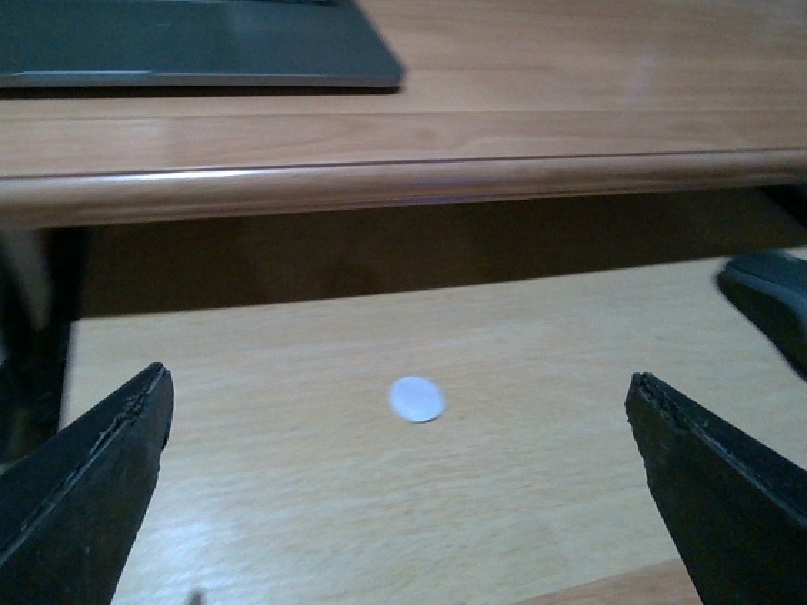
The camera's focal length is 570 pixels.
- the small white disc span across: 2.6 cm
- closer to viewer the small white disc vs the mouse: The small white disc
